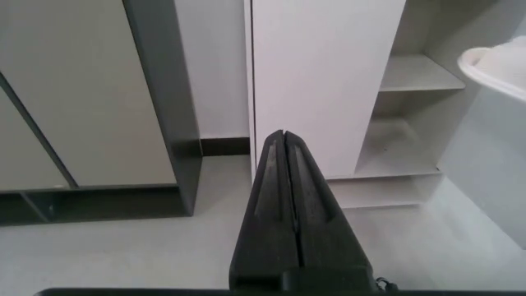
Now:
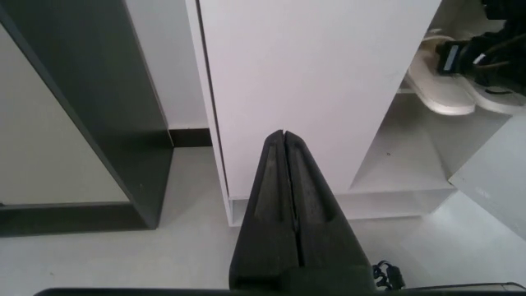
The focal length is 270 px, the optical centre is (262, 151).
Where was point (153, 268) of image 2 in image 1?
[191, 248]
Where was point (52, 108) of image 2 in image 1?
[143, 96]
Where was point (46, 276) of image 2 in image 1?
[100, 255]
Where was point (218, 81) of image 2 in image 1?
[258, 75]
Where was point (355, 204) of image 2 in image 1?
[360, 194]
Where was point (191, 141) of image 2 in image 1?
[217, 150]
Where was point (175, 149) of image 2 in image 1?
[203, 157]
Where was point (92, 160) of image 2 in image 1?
[158, 142]
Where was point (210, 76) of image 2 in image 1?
[253, 71]
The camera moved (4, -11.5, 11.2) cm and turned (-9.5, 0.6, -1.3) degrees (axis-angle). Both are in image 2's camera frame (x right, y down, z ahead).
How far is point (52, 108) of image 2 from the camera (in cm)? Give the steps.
Same point in image 1: (143, 96)
Lens distortion: small
Without the rotation = (143, 96) rotated by (9.5, -0.6, 1.3) degrees = (135, 44)
Disparity in x = 135 - 52 = 83 px
Pixels from centre = 135 - 262 = -127 px
Depth = (focal length * move right - pixels from centre * move ahead) / disparity = (270 * 4 - (-127) * 11.2) / 83 = (1080 - (-1422.4)) / 83 = 2502.4 / 83 = 30.1 cm
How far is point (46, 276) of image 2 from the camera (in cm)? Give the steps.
Same point in image 1: (100, 255)
Lens distortion: small
Without the rotation = (100, 255) rotated by (9.5, -0.6, 1.3) degrees = (102, 203)
Disparity in y = 203 - 276 = -73 px
Pixels from centre = 203 - 151 = 52 px
Depth = (focal length * move down - pixels from centre * move ahead) / disparity = (270 * (-11.5) - 52 * 11.2) / (-73) = (-3105 - 582.4) / (-73) = -3687.4 / (-73) = 50.5 cm
